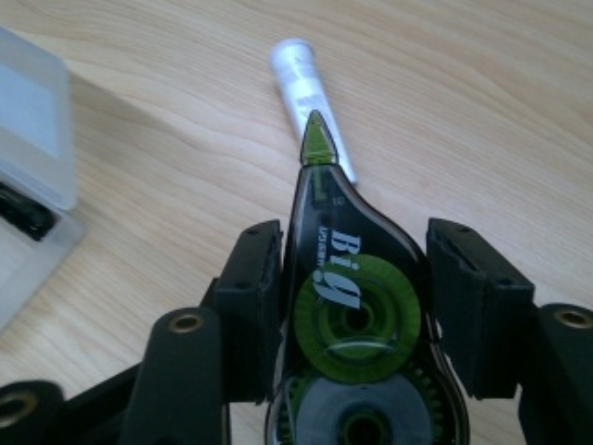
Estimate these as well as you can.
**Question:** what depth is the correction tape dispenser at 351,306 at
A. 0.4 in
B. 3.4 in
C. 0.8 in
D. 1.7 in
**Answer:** B

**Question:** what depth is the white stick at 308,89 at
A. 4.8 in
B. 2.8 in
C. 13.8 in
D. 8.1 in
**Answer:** D

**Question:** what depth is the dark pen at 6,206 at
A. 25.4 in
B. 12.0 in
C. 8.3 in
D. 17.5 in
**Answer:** C

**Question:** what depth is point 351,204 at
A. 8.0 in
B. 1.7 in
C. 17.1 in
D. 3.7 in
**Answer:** D

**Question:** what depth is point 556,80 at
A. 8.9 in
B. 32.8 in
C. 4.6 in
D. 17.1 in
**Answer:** A

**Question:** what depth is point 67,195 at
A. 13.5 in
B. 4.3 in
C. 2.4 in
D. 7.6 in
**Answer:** D

